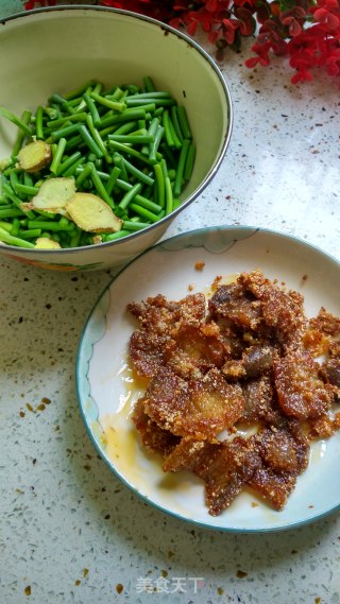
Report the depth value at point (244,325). 525mm
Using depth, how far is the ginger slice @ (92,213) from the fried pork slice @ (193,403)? 142mm
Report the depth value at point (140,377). 524mm
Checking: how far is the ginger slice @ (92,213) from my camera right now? 541mm
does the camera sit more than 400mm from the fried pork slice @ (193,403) yes
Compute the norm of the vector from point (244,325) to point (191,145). 139mm
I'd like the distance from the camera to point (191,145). 578mm
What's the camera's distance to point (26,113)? 598mm
